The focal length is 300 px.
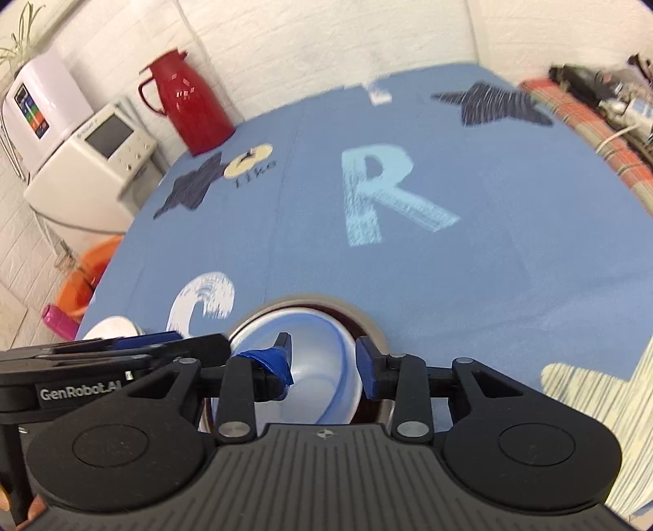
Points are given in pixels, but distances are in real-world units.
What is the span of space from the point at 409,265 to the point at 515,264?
99mm

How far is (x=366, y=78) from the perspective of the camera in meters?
0.68

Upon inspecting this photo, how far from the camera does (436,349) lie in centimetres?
21.5

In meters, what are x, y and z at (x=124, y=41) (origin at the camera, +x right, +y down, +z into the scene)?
(-0.565, -0.630, 0.531)

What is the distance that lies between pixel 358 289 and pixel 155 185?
2.814 feet

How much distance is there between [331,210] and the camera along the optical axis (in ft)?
1.19

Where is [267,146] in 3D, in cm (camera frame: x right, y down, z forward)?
(-11.8, -23.9, 57.0)

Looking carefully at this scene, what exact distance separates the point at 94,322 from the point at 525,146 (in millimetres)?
722

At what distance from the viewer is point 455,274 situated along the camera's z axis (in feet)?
0.82

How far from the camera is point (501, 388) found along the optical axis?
71mm

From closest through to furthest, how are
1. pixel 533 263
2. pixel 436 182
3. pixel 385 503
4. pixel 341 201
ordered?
pixel 385 503
pixel 533 263
pixel 436 182
pixel 341 201

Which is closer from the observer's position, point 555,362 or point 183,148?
point 555,362

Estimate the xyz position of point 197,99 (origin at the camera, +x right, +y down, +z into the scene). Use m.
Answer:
(-0.318, -0.412, 0.626)

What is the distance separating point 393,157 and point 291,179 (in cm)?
15.5

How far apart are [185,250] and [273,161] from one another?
0.21m

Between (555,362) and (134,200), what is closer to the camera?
(555,362)

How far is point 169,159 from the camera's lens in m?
0.85

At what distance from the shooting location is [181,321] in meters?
0.33

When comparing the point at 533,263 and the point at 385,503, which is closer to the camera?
the point at 385,503

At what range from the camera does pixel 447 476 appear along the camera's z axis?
0.137 feet

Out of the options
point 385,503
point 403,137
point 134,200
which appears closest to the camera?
point 385,503

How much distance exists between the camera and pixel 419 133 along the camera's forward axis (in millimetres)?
414

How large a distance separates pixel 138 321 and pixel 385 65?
0.77m
